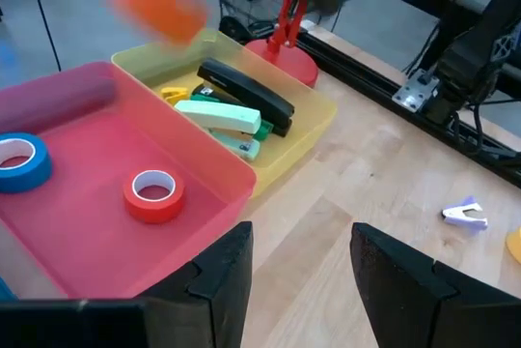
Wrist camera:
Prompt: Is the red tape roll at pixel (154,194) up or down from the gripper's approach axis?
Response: down

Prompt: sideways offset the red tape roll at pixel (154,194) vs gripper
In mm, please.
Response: left: 140mm

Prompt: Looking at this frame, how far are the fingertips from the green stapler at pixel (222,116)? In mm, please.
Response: 297mm

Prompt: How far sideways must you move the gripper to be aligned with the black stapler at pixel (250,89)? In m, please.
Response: left: 0.040m

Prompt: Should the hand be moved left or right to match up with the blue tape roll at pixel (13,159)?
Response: left

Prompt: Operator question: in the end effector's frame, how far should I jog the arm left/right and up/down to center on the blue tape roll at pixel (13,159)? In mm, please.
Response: left: 284mm, down: 39mm

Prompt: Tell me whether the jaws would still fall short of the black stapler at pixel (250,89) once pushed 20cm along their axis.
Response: yes

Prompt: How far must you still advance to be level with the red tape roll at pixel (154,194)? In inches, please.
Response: 8.8in

